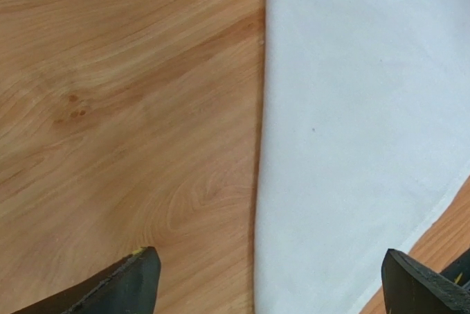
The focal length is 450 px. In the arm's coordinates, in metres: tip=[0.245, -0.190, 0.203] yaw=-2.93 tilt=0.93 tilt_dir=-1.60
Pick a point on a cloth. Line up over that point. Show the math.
Cloth: pixel (418, 42)
Going straight down, the gripper lands at: (192, 233)
Offset right in the image ≈ 0.194 m
Offset up in the image ≈ 0.167 m
Image right, in the arm's axes = (cos(yaw), sin(yaw)) = (cos(-2.93), sin(-2.93)) = (-0.978, -0.210)
Image up, in the arm's axes = (-sin(yaw), cos(yaw)) = (0.210, -0.978)
Move = offset right × image right + offset up × image up = 0.194 × (-0.978, -0.210) + 0.167 × (0.210, -0.978) = (-0.155, -0.204) m
Target = tip + move = (0.245, -0.190) + (-0.155, -0.204) = (0.090, -0.394) m
Length of the move = √((-0.155)² + (-0.204)²) = 0.256 m
Lined up already (within 0.02 m)? 0.256 ≥ 0.02, so no
